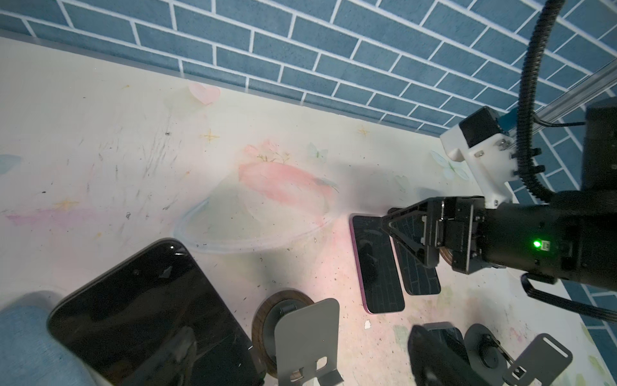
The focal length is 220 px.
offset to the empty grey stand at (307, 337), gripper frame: Right: 0.9 centimetres, down: 10.8 centimetres, forward: 7.5 centimetres
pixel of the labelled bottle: Labelled bottle not found
